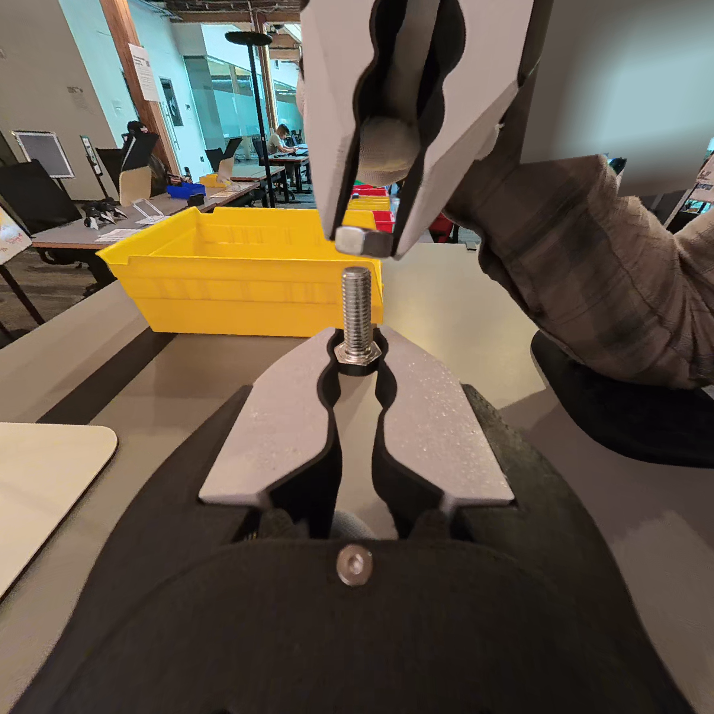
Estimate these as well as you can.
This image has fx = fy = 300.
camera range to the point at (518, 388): 12.0 inches
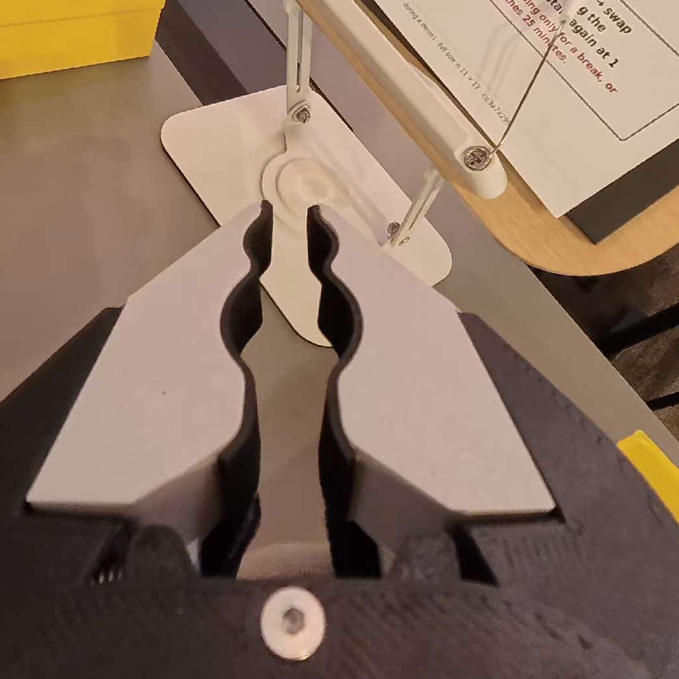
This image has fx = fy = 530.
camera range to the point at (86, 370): 3.1 inches
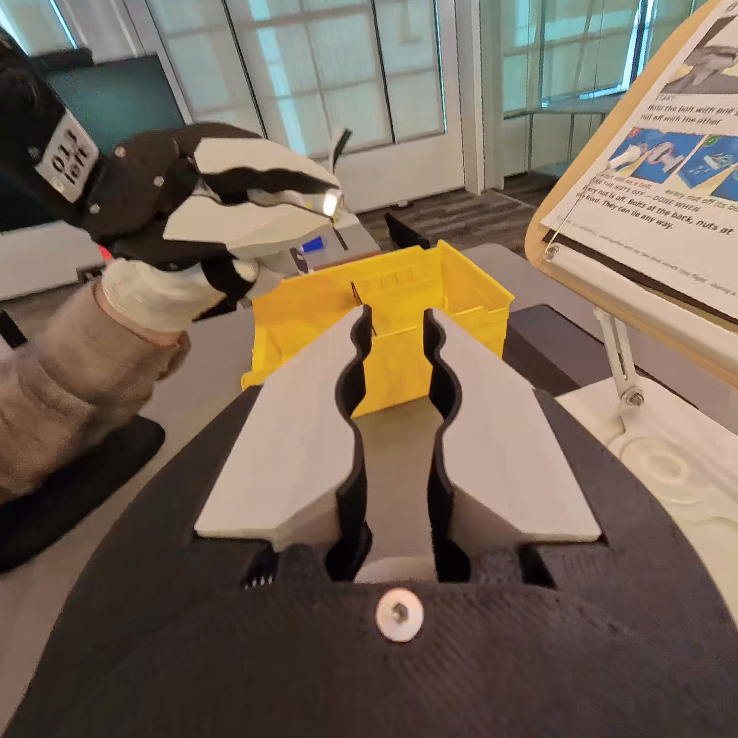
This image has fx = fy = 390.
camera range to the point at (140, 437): 18.5 inches
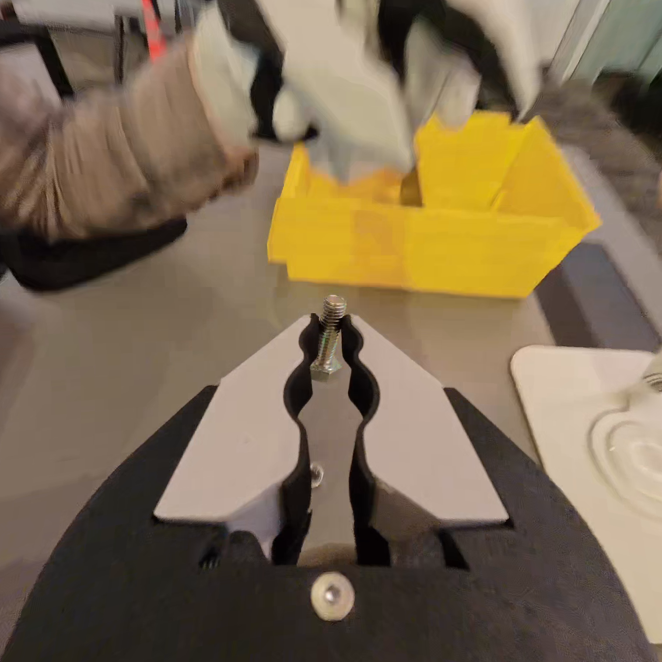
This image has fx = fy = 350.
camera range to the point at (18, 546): 8.8 inches
